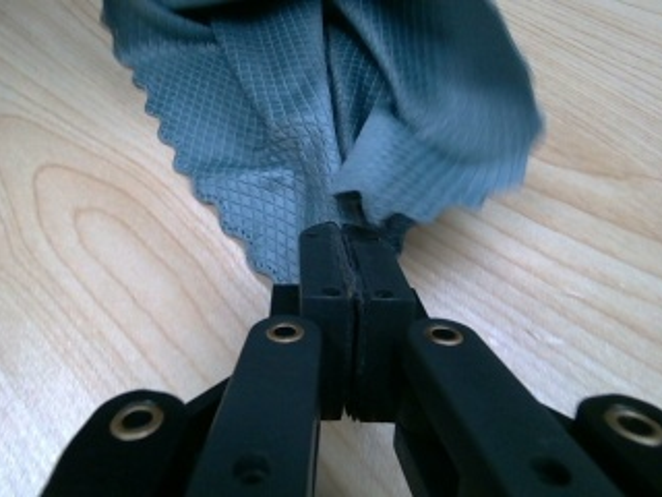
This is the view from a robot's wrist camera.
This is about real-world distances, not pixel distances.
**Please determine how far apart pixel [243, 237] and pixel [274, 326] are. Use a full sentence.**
The actual distance between pixel [243, 237] and pixel [274, 326] is close to 0.041 m.

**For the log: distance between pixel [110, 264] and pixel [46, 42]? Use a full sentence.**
Measured point to point, pixel [110, 264] and pixel [46, 42] are 0.100 m apart.

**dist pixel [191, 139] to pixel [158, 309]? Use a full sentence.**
The distance of pixel [191, 139] from pixel [158, 309] is about 0.049 m.

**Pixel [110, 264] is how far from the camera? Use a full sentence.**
From the look of it, pixel [110, 264] is 0.113 m from the camera.

